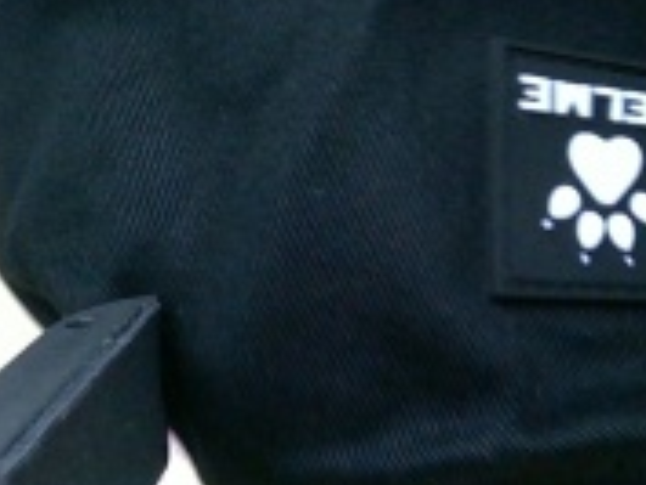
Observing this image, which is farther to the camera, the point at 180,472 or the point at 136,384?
the point at 180,472

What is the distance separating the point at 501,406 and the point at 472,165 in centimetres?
2.7

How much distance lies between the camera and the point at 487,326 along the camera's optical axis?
0.09m

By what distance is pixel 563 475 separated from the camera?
0.09 meters

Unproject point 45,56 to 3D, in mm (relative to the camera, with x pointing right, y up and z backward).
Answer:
(-35, 23, -105)

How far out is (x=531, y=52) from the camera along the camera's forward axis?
0.291ft

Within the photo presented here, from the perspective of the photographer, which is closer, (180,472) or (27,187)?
(27,187)

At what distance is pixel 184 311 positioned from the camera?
94 millimetres

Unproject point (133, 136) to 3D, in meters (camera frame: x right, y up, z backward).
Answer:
(-0.022, 0.012, -0.097)

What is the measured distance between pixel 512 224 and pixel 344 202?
0.02 metres

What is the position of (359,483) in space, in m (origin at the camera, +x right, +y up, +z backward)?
(0.004, -0.028, -0.091)

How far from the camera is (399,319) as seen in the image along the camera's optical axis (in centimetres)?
8.7

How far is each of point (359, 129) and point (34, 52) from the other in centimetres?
4.7

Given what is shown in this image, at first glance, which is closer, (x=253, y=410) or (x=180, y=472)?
(x=253, y=410)

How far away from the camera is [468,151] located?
8.8 cm

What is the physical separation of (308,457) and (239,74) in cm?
4.5

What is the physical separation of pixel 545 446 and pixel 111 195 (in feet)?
0.19

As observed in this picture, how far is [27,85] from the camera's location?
10.8cm

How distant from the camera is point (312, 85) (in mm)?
90

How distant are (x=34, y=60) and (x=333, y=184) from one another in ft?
0.15

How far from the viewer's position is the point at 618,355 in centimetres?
8.9
